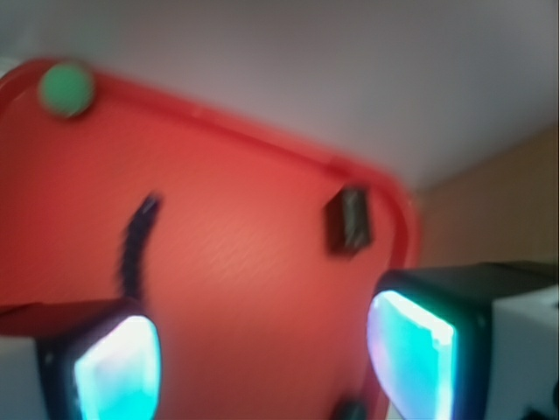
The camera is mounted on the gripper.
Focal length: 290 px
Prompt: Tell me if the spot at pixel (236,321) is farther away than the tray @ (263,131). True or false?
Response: false

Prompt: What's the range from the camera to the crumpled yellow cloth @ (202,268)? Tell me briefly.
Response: I can't answer that: there isn't a crumpled yellow cloth in the photo.

